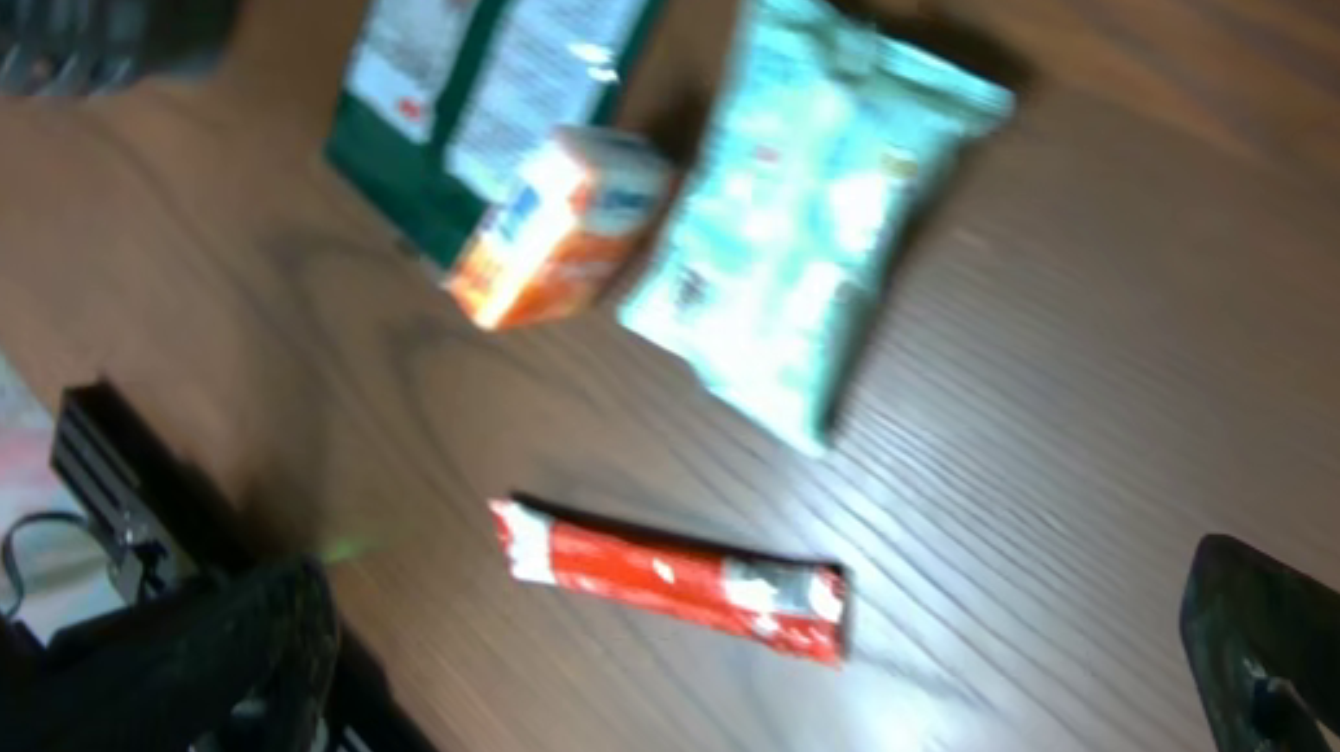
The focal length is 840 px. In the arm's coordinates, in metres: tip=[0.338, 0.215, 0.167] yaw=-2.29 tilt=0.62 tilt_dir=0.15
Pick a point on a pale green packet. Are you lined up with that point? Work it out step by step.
Pale green packet: at (846, 120)
Where the gripper would land, going straight down: (1033, 405)
Offset right in the image ≈ -0.046 m
Offset up in the image ≈ 0.082 m
Image right, in the arm's axes = (cos(yaw), sin(yaw)) = (cos(-2.29), sin(-2.29)) = (-0.659, -0.752)
Image up, in the arm's axes = (-sin(yaw), cos(yaw)) = (0.752, -0.659)
Move = offset right · image right + offset up · image up = -0.046 · (-0.659, -0.752) + 0.082 · (0.752, -0.659) = (0.092, -0.019) m
Target = tip + move = (0.338, 0.215) + (0.092, -0.019) = (0.430, 0.196) m
Length of the move = √(0.092² + (-0.019)²) = 0.094 m
Lined up (within 0.02 m)? 0.094 ≥ 0.02, so no
